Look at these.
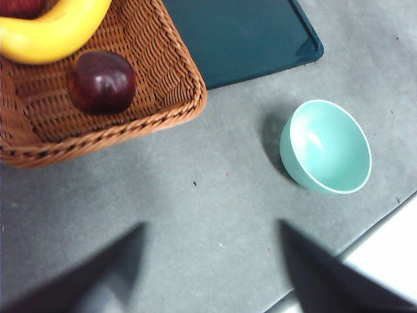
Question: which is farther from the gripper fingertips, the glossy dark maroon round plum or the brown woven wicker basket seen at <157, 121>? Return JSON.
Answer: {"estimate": "glossy dark maroon round plum"}

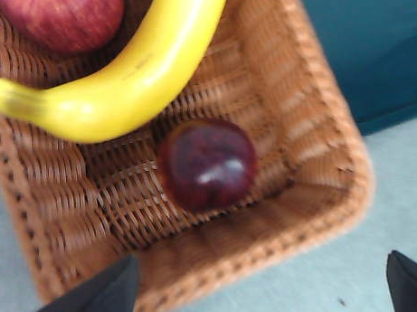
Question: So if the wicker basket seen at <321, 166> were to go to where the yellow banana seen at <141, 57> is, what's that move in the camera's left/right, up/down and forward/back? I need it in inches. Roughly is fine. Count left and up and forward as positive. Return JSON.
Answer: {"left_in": 4, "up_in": 3, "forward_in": -1}

